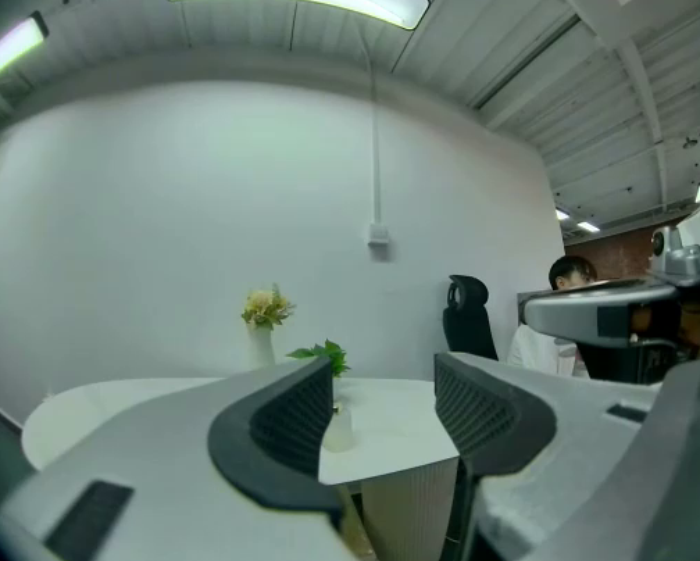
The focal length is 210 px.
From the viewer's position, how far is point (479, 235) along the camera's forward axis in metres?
1.051

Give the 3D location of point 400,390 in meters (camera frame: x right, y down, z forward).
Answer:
(0.152, 0.357, 0.623)

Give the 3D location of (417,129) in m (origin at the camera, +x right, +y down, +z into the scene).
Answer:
(0.371, -0.881, 0.990)

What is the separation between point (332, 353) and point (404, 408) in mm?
248

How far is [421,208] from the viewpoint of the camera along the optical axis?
96.1 cm

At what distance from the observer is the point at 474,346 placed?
81.8 centimetres

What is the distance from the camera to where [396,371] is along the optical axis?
89.0 cm

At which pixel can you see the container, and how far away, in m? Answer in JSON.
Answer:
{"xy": [339, 429], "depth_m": 0.374}

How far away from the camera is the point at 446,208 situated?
39.43 inches

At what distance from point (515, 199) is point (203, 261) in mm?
1911

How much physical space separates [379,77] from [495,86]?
95.6 cm

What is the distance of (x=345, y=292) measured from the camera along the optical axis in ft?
2.801

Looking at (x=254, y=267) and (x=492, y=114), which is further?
(x=492, y=114)

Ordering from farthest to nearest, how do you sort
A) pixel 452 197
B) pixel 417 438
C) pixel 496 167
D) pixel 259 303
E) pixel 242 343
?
pixel 496 167, pixel 452 197, pixel 242 343, pixel 259 303, pixel 417 438

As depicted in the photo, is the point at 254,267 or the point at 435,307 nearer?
the point at 254,267

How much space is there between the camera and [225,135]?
74.9 centimetres

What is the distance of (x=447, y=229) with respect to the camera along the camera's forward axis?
994 millimetres

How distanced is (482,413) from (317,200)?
889mm
